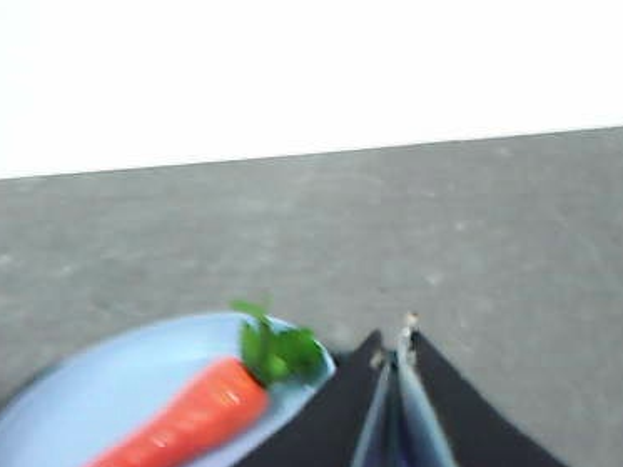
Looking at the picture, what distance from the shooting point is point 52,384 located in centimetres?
48.0

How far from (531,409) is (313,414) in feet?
1.155

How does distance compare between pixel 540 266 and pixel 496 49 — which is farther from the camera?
pixel 496 49

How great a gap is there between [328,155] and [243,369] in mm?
398

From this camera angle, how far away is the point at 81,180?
857 mm

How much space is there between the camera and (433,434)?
9.3 centimetres

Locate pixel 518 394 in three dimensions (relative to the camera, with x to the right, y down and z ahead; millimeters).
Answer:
(120, 94, 432)

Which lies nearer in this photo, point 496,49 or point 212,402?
point 212,402

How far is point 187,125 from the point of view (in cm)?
83.2

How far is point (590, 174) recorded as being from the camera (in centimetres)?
65.2

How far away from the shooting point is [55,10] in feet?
2.617

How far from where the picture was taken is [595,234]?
56.3 cm

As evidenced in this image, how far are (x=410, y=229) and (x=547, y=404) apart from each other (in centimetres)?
23.5

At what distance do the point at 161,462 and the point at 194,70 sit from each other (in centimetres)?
49.1

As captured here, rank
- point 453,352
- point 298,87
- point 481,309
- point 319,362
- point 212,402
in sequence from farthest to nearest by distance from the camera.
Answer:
point 298,87 → point 481,309 → point 453,352 → point 319,362 → point 212,402

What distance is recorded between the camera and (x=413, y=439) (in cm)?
10.9

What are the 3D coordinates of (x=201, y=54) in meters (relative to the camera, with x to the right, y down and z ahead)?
(-0.113, -0.186, 0.790)

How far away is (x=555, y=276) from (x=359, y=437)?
46.6cm

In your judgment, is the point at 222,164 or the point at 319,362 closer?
the point at 319,362

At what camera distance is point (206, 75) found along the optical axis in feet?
2.626

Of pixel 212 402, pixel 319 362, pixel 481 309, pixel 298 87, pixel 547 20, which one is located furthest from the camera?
pixel 298 87

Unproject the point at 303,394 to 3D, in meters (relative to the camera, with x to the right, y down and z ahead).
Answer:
(-0.004, 0.095, 0.453)

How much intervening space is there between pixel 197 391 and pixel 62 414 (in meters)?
0.099
